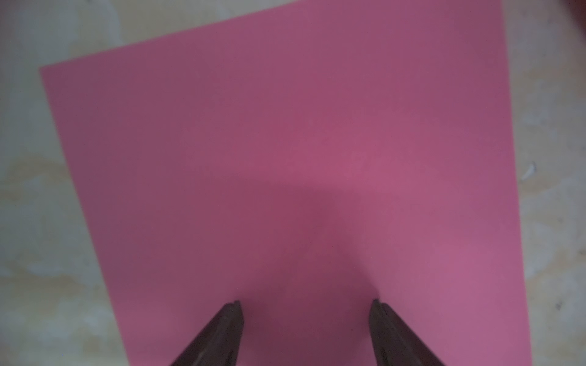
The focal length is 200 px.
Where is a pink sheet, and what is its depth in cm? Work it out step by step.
Location: (287, 146)
Edges: (83, 210), (513, 175)
Apparent size = √((513 − 83)² + (210 − 175)²) = 431 px
True size ≈ 18.2 cm
Distance from the camera = focal length × true size / apparent size = 200 × 18.2 / 431 = 8.4 cm
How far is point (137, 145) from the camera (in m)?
0.085
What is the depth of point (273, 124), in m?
0.085
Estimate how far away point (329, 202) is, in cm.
8.6
